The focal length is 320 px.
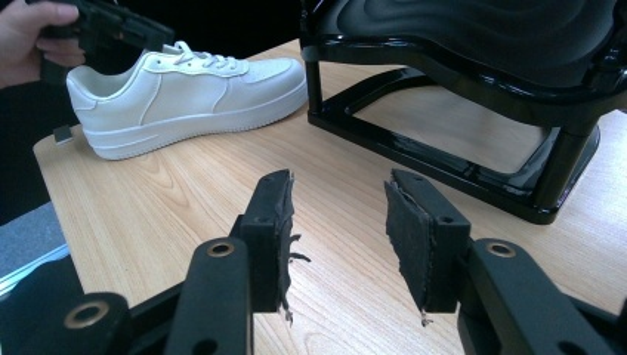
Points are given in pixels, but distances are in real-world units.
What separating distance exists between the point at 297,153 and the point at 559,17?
243mm

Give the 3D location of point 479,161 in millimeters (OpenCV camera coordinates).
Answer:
(160, -14, 307)

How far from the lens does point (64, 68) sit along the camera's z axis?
0.349 m

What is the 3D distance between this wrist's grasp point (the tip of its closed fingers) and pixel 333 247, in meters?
0.146

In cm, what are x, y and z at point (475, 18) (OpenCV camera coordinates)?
(12.9, -12.6, 25.3)

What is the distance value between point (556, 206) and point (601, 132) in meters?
0.149

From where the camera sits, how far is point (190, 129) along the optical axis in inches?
15.26

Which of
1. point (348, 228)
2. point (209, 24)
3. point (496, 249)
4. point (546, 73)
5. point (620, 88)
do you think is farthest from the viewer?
point (209, 24)

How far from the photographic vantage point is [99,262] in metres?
0.264

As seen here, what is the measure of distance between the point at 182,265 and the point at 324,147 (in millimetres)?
185

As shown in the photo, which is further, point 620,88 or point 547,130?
point 547,130

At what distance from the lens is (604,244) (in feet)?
0.737

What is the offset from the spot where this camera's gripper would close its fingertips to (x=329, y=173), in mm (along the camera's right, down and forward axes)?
(7, -10, 206)

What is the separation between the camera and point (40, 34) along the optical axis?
0.323m

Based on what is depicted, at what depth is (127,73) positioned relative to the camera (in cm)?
36.9

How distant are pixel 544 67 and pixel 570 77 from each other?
0.058 feet

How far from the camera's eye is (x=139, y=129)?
36.4 centimetres

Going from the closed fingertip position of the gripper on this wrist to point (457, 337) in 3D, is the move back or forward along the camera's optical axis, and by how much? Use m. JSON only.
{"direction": "forward", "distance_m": 0.076}

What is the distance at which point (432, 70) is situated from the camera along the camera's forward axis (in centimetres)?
24.3

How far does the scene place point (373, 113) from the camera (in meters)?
0.397

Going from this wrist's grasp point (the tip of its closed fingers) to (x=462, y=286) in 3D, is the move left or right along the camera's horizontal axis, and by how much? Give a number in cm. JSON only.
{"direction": "right", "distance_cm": 2.5}

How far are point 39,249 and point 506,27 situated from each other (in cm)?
161.5

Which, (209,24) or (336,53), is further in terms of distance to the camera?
(209,24)

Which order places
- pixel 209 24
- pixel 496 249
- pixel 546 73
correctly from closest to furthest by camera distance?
pixel 496 249, pixel 546 73, pixel 209 24

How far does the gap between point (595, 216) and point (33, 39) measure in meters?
0.530

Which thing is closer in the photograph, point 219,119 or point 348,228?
point 348,228

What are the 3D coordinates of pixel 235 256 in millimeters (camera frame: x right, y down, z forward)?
(-16, 17, 67)
